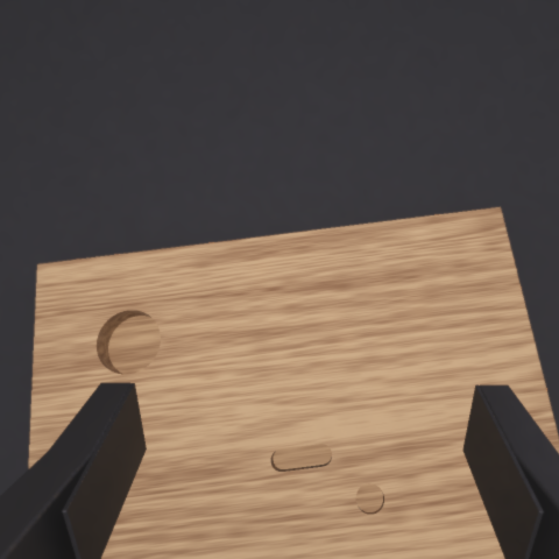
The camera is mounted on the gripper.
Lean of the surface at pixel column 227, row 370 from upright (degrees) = 90 deg
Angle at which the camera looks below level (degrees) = 73 deg
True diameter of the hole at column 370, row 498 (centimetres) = 1 cm
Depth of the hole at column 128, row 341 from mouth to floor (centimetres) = 1 cm
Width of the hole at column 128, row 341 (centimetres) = 2 cm
